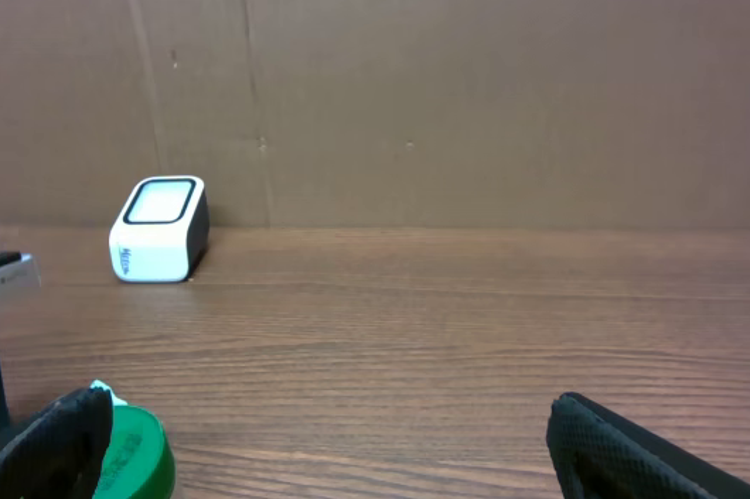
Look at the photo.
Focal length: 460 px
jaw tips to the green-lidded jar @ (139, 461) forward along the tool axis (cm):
7.5
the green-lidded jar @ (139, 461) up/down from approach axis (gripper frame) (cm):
down: 10.3
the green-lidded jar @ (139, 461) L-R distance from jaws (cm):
left: 8.7
